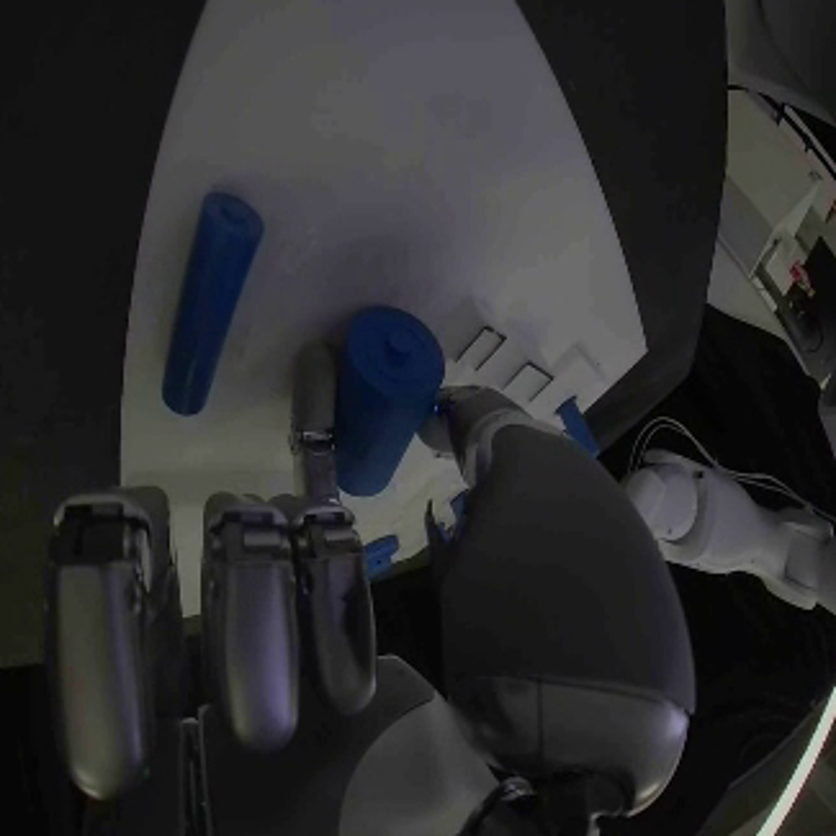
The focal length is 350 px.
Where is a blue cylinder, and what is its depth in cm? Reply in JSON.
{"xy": [230, 230], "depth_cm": 6.1}
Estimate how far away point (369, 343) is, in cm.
10.1
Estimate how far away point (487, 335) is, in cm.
13.2
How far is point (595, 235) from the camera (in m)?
0.13
